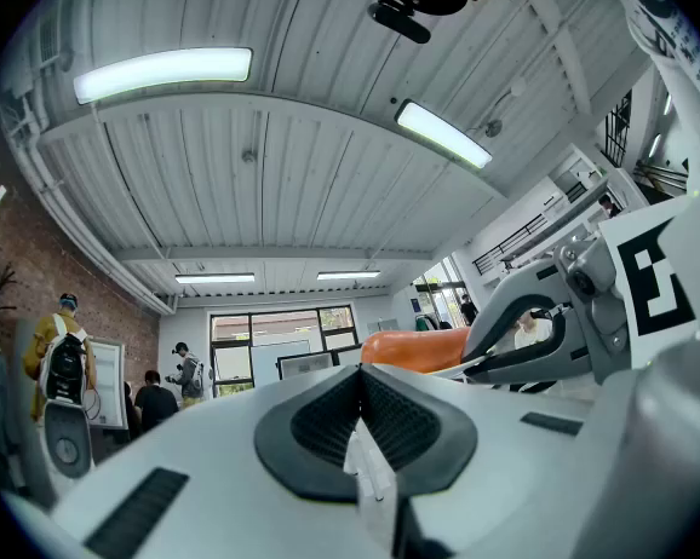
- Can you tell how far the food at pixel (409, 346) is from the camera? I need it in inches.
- 5.5 in
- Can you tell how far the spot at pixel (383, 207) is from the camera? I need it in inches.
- 94.6 in
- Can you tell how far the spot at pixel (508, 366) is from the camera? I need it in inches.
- 4.2 in
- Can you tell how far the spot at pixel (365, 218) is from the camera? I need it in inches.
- 99.2 in
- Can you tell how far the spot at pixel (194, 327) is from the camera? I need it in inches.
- 127.9 in
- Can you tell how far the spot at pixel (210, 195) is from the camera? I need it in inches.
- 62.1 in
